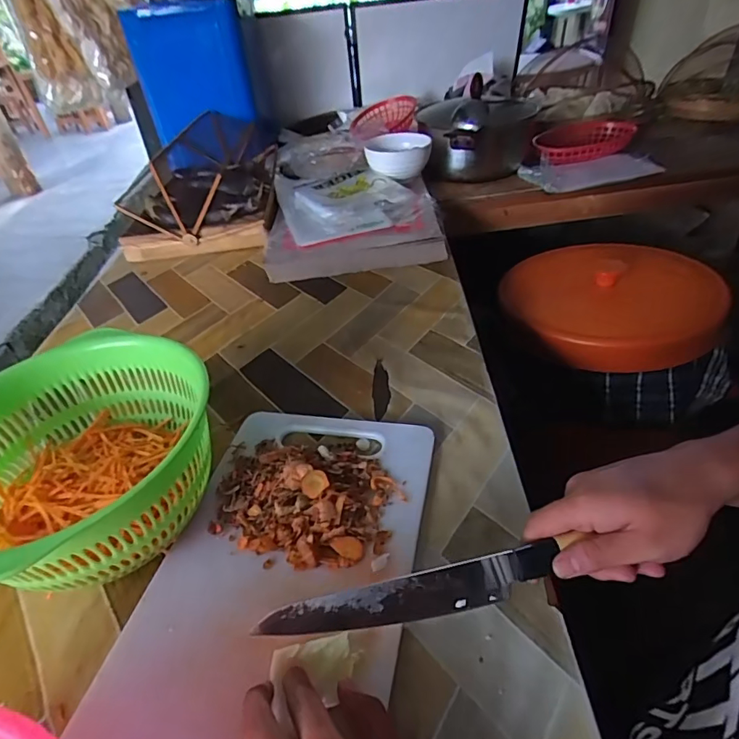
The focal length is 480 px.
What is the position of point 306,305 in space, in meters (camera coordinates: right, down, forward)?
(-0.090, -0.091, 0.683)

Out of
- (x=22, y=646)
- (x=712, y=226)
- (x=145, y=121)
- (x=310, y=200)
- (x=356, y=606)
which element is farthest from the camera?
(x=145, y=121)

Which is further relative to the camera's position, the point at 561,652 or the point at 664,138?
the point at 664,138

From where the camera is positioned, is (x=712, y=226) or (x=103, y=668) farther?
(x=712, y=226)

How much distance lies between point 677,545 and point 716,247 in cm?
119.5

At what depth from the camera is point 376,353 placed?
579 mm

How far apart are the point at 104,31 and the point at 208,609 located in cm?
147.9

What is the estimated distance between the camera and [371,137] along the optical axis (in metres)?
0.95

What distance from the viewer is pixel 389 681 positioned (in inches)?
12.31

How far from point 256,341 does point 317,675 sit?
41.1 centimetres

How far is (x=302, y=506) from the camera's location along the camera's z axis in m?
0.40

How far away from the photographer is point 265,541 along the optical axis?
1.280 feet

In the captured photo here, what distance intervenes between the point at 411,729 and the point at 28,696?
263mm

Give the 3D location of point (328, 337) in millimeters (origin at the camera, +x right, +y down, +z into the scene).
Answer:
(-53, -41, 619)

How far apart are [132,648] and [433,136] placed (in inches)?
35.45

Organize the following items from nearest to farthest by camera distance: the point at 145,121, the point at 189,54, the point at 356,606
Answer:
the point at 356,606 → the point at 189,54 → the point at 145,121

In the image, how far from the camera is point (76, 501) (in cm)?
39.2

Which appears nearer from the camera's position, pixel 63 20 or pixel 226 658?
pixel 226 658

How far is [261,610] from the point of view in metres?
0.35

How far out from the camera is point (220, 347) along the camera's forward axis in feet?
2.07

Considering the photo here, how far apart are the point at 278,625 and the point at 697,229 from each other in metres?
1.30

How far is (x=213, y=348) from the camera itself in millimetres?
631

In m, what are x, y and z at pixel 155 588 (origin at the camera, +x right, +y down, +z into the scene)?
(-0.167, 0.171, 0.374)
